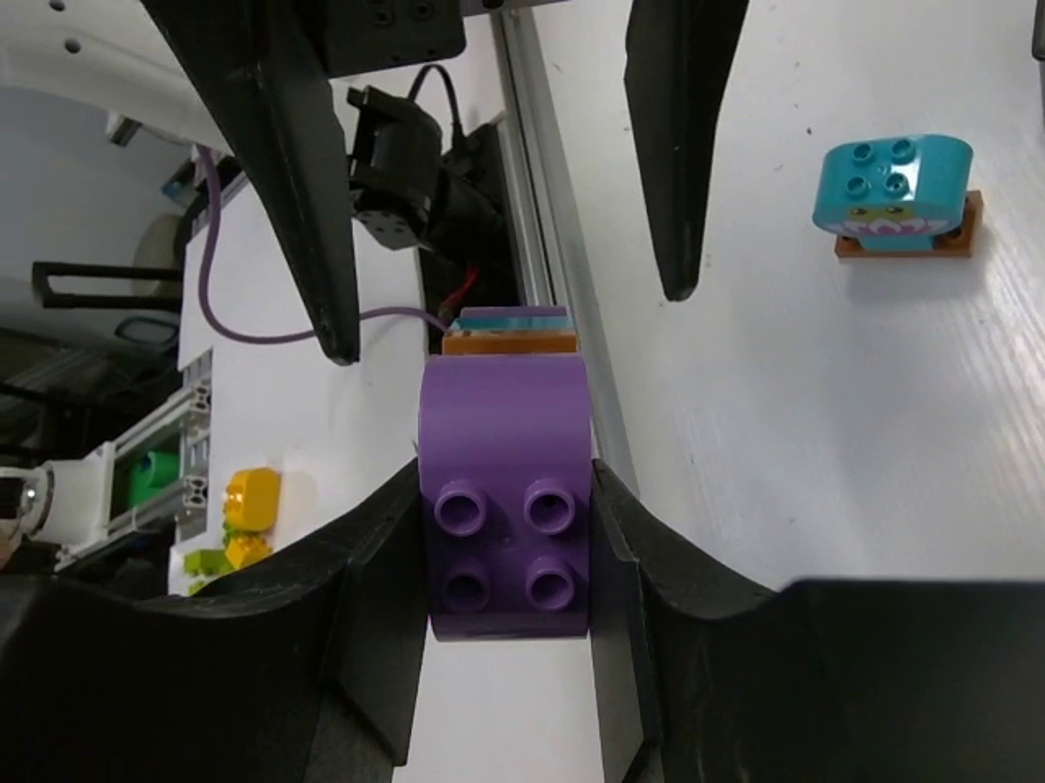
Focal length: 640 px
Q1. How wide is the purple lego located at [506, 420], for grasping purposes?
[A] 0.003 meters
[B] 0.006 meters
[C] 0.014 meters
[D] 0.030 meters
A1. [D] 0.030 meters

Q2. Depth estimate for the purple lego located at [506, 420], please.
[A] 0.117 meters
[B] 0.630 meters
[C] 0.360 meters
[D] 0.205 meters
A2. [A] 0.117 meters

